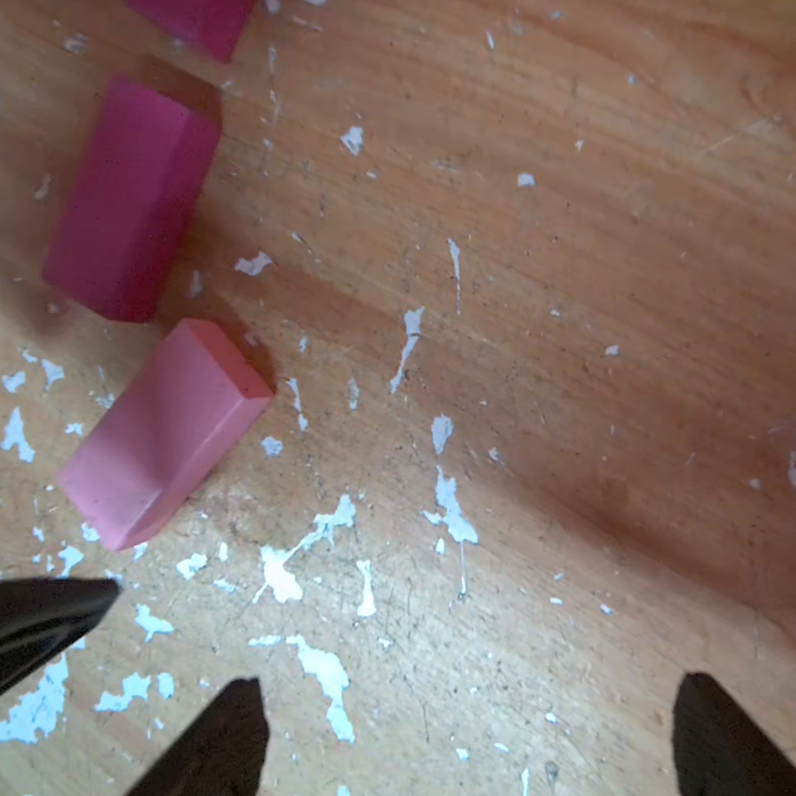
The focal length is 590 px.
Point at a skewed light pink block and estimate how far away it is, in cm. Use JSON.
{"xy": [197, 398], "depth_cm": 16.3}
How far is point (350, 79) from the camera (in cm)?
16.8
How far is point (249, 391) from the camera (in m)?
0.165
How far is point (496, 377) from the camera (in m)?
0.158
